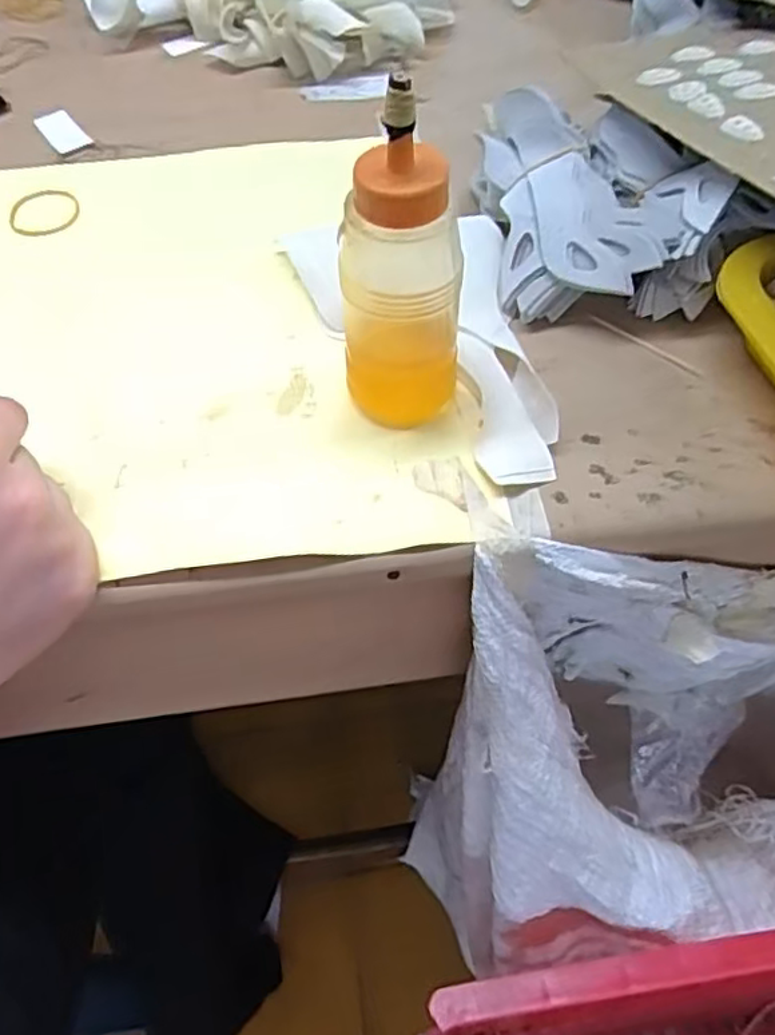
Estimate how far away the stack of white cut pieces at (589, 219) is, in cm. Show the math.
Endpoints: (472, 187), (737, 187)
Real size: about 13.9 cm
Apparent size = 737 - 472 = 265 px
Focal length: about 750 px
Depth = focal length * real size / apparent size = 750 * 13.9 / 265 = 39.3 cm
